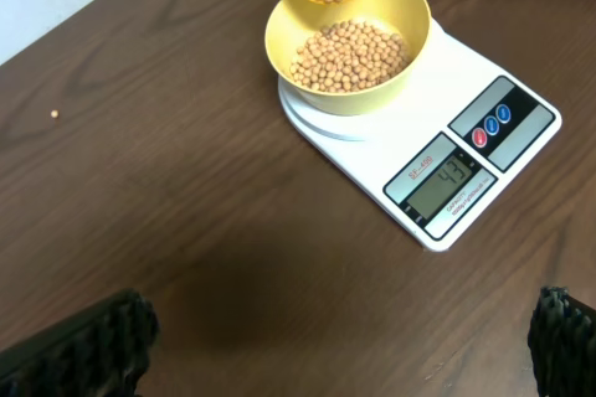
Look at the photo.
[INFO] in-hand camera vertical offset from the gripper axis to the pale yellow bowl seen at 394,5: up by 5.3 centimetres
[INFO] gap fingertips the display seen at 451,175: 21.9 centimetres
[INFO] the white scale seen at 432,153 separation from fingertips: 22.4 centimetres
[INFO] the pale yellow bowl seen at 394,5 left or right of hand: right
[INFO] the pale yellow bowl seen at 394,5 offset from fingertips along pointing direction: 26.9 centimetres
